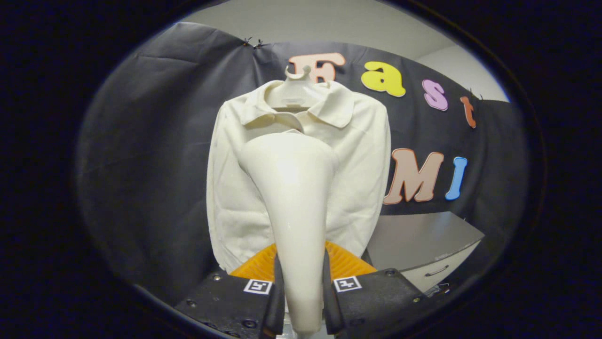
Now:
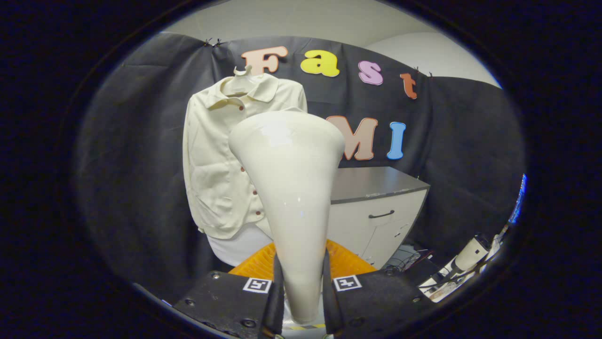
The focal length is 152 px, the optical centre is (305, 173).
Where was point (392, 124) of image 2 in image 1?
[456, 159]
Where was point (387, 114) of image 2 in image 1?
[453, 147]
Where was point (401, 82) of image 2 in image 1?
[462, 108]
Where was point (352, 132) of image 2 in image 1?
[418, 169]
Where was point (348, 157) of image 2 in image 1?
[408, 198]
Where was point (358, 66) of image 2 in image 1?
[422, 86]
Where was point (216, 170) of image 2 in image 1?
[250, 221]
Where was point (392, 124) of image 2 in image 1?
[456, 160]
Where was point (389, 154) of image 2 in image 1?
[448, 194]
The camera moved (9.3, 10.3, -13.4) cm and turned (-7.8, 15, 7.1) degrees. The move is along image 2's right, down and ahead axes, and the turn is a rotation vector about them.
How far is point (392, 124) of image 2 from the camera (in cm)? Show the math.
In image 1: (456, 160)
Lens distortion: too large to triangulate
Depth by eye ≈ 82.2 cm
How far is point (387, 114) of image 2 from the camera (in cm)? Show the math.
In image 1: (453, 147)
Lens distortion: too large to triangulate
Depth by eye ≈ 79.6 cm
